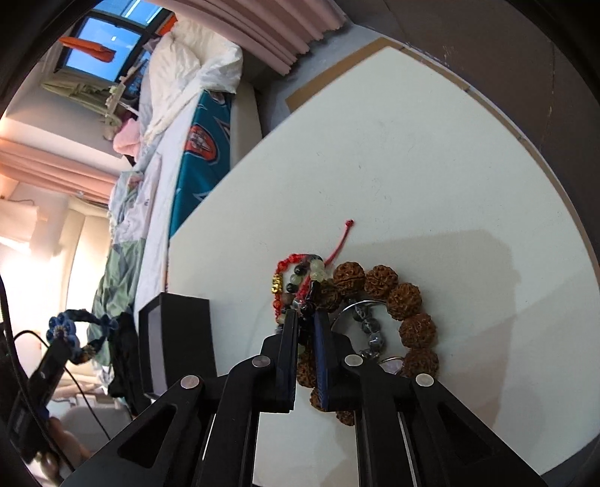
(1) Please tell me the depth of the surface at (459, 349) as seen from the camera. Use centimeters. Answer in JSON.
Solution: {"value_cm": 9.0}
(2) Is the surface at (495, 242) less than 3.7cm from the camera? Answer in JSON.
Solution: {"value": false}
(3) How far into the scene is the surface at (431, 229), counting from the camera? Use centimeters. Answer in JSON.
Solution: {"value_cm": 11.4}
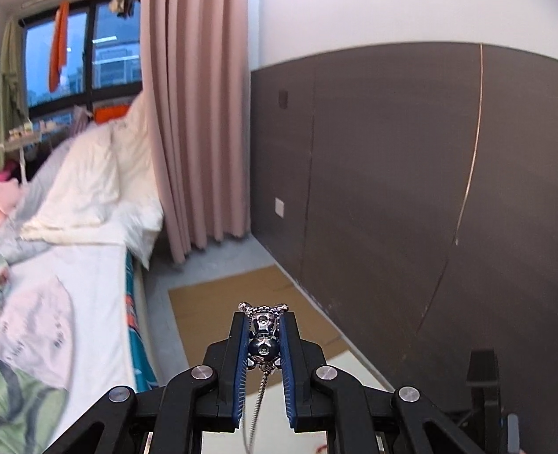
(4) Please tell me the depth of the surface at (147, 273) as seen from the camera. Use centimeters. Answer in JSON.
Solution: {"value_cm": 153.9}
(5) Is the surface at (133, 130) less than 70cm from the camera? Answer in JSON.
Solution: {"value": false}
(6) How far into the scene is the surface at (309, 76), counting from the camera? Use centimeters. Answer in JSON.
Solution: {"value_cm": 110.4}
